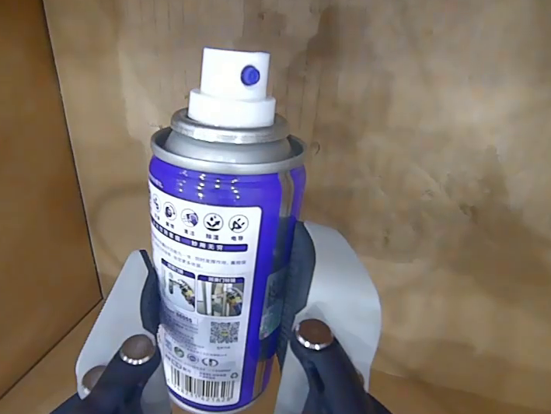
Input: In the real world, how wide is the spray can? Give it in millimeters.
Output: 38
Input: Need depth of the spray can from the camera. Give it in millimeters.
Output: 89
